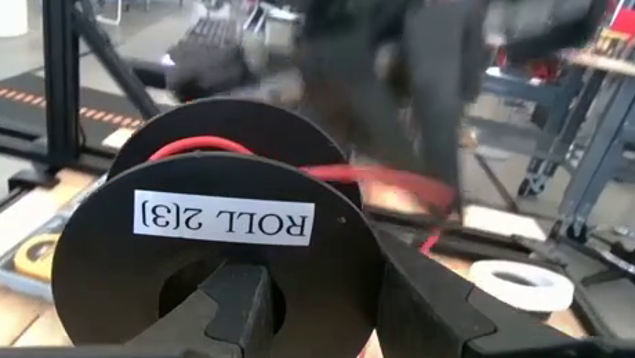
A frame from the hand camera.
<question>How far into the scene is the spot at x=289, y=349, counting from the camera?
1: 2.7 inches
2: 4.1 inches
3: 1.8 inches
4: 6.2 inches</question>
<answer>2: 4.1 inches</answer>
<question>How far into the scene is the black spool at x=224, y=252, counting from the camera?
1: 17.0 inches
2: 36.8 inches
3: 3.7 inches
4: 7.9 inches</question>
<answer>3: 3.7 inches</answer>
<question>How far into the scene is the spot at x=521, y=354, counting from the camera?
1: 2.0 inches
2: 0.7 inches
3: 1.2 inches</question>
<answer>1: 2.0 inches</answer>
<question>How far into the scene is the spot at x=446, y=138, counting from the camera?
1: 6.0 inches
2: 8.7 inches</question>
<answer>1: 6.0 inches</answer>
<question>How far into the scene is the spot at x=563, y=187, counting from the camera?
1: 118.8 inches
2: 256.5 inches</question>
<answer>1: 118.8 inches</answer>
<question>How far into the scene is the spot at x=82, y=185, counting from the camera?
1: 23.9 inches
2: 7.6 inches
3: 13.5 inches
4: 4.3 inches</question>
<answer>1: 23.9 inches</answer>
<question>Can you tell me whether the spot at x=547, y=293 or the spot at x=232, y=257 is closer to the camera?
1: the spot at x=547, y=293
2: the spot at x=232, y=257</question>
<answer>2: the spot at x=232, y=257</answer>
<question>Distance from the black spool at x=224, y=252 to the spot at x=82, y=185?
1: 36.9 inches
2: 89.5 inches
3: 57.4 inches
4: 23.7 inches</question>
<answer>4: 23.7 inches</answer>
